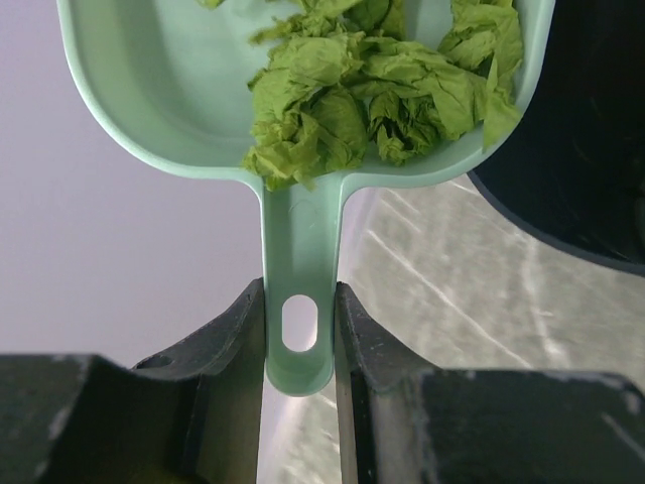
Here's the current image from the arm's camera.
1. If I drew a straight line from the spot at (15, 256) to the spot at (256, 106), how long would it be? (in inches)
13.9 inches.
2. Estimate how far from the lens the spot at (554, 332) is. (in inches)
13.6 inches.
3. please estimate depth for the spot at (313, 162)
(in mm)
120 millimetres.
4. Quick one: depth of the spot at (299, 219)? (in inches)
5.2 inches.
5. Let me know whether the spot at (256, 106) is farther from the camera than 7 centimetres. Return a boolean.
True
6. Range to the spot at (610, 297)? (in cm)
31.9 centimetres.
